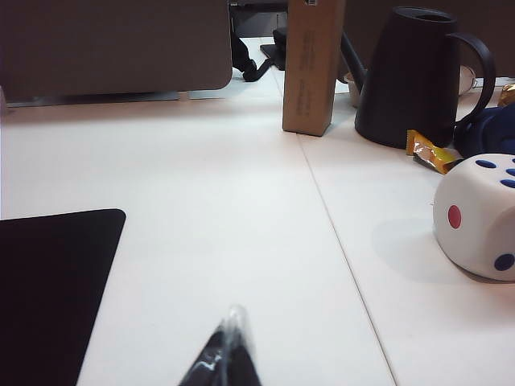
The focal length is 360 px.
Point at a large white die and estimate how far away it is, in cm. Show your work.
Location: (475, 197)
Edges: (473, 157), (473, 272)
Apparent size = 272 - 157 = 115 px
True size: about 9.9 cm
Distance = focal length * true size / apparent size = 360 * 9.9 / 115 = 31.0 cm
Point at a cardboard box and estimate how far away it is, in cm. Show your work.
Location: (315, 20)
Edges: (287, 65), (337, 68)
Apparent size = sqrt((337 - 287)^2 + (68 - 65)^2) = 50 px
True size: about 7.4 cm
Distance = focal length * true size / apparent size = 360 * 7.4 / 50 = 53.3 cm
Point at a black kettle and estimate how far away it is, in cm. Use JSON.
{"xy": [408, 88], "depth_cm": 50.0}
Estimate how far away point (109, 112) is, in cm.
68.3
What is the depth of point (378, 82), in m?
0.527
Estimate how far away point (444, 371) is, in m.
0.237
